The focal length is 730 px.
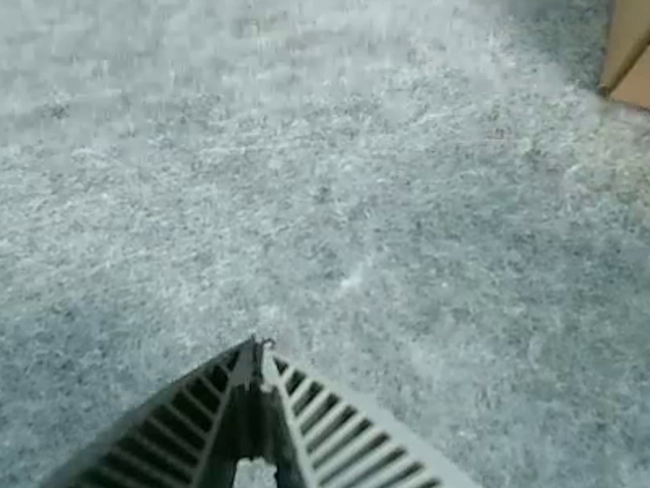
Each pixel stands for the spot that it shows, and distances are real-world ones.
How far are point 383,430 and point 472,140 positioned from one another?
0.12m

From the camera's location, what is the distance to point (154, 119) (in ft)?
0.63

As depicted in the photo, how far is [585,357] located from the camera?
17.7 centimetres

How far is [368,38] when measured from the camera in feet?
0.69

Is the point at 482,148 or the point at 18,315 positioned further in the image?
the point at 482,148

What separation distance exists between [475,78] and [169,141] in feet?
0.29

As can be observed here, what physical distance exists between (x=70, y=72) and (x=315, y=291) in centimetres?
8.9

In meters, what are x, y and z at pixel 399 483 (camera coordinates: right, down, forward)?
(0.009, 0.031, 0.093)

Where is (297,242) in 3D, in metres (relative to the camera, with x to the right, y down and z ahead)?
(-0.007, 0.000, 0.181)

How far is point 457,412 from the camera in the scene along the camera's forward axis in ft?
0.55

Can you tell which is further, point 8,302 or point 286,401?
point 8,302

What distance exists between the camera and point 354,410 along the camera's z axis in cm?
10.9

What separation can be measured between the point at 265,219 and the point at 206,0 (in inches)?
2.82

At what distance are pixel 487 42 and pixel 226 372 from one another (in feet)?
0.45

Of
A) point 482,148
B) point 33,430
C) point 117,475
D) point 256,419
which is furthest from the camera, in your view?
point 482,148

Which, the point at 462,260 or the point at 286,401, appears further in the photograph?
the point at 462,260

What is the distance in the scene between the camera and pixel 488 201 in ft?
0.63

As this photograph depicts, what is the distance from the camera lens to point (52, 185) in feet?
0.59

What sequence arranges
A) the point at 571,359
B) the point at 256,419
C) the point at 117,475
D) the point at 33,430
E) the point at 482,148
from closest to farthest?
the point at 117,475 < the point at 256,419 < the point at 33,430 < the point at 571,359 < the point at 482,148

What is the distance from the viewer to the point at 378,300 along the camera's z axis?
0.18m

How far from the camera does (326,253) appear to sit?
181mm

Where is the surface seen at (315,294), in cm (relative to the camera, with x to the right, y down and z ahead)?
(-0.2, 1.2, 17.6)

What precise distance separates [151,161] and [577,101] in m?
0.12
